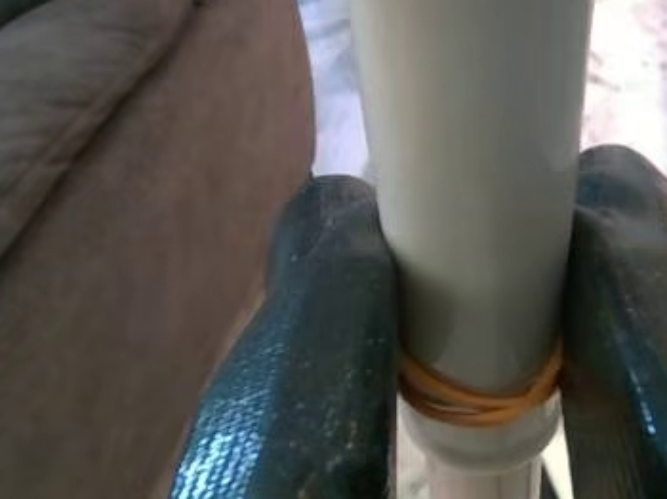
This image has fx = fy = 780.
the spot at pixel [201, 65] z-depth (cm):
94.5
the spot at pixel [218, 383] depth estimate (cm):
6.9
distance camera to the spot at pixel [536, 345] (cm):
8.8
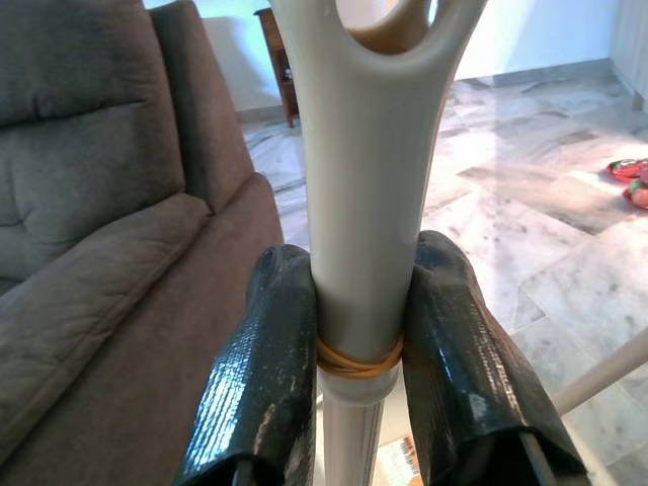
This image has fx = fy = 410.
the spot at pixel [347, 374] z-depth (cm):
9.0
the spot at pixel [368, 237] depth estimate (cm):
7.1
distance camera to the spot at pixel [35, 426] (cm):
50.3
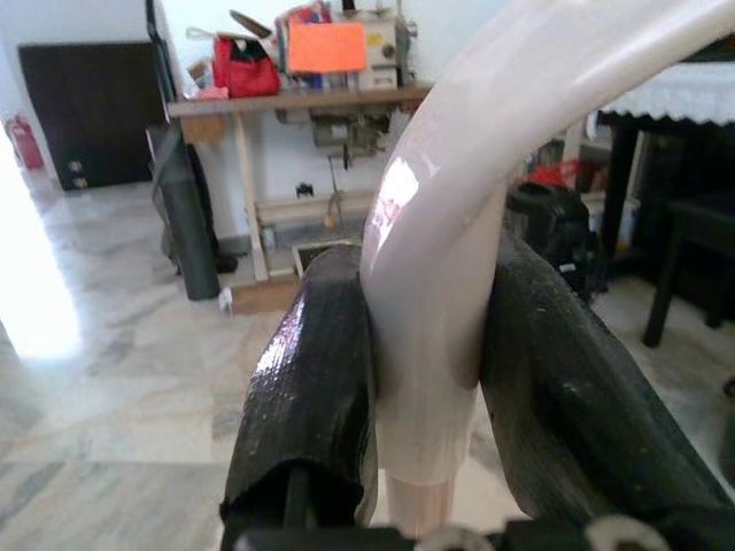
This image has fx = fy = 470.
the spot at pixel [107, 514] z-depth (cm):
96.5
the spot at pixel [91, 484] depth estimate (cm):
103.3
distance camera to the spot at pixel [484, 358] (cm):
7.8
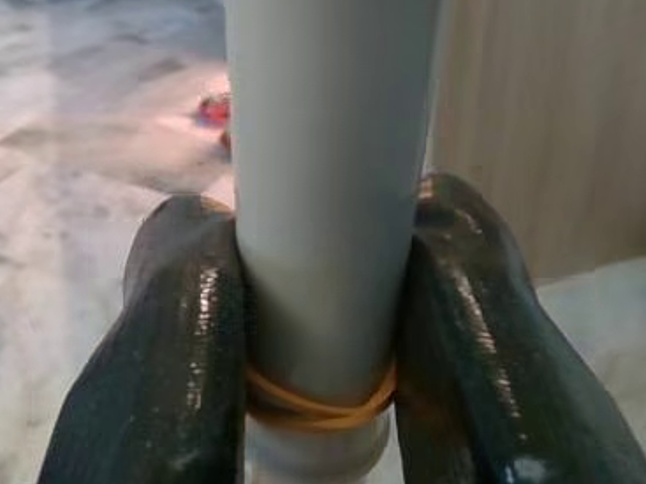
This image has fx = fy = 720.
the spot at pixel [300, 419] z-depth (cm):
8.5
the spot at pixel [25, 437] depth estimate (cm):
109.3
distance camera to the spot at pixel [352, 351] (cm):
8.2
